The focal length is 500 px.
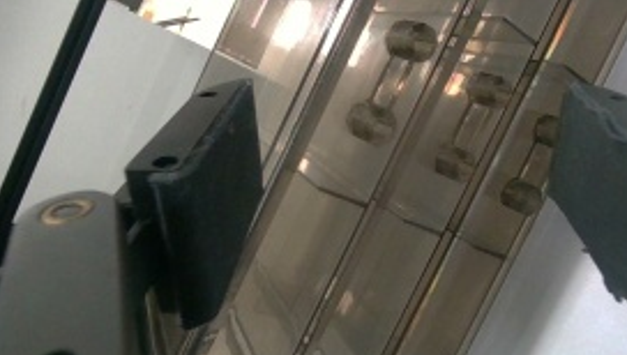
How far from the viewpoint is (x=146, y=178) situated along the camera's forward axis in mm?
80

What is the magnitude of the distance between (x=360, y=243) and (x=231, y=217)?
0.218 feet

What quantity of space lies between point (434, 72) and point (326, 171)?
0.143ft

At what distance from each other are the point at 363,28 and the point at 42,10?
1395mm

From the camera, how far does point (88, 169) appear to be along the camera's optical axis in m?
1.446

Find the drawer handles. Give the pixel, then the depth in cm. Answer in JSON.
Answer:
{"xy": [393, 79], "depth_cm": 14.1}

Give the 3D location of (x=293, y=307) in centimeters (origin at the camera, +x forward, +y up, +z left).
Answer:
(15.5, -4.0, 0.5)

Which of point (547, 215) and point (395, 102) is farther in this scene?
point (547, 215)

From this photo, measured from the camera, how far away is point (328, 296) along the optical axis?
158 mm

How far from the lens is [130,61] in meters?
1.413

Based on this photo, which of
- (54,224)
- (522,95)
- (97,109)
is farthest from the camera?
(97,109)

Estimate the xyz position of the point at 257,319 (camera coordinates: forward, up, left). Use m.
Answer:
(0.152, -0.042, 0.016)

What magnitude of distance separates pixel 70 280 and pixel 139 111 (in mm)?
1473

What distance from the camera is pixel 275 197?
0.142m

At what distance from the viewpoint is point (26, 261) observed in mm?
69

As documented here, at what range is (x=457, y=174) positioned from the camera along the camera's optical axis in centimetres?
16.0

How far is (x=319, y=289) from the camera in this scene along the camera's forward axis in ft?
0.512

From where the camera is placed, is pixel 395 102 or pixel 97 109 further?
pixel 97 109
